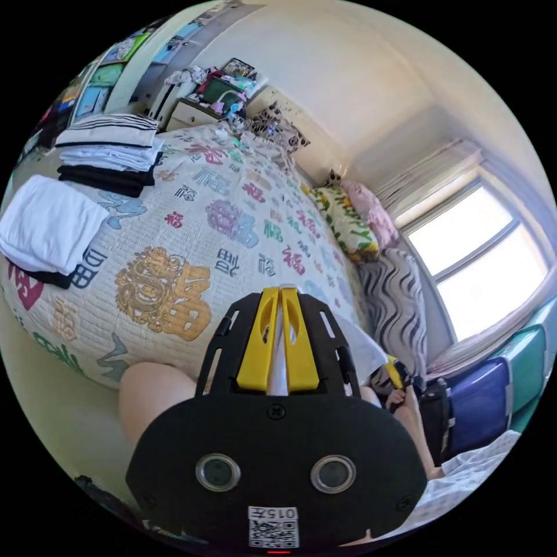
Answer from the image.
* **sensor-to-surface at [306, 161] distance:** 183 cm
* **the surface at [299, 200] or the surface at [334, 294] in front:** The surface at [334, 294]
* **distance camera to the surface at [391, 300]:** 92 cm
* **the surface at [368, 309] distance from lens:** 120 cm
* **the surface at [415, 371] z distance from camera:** 63 cm
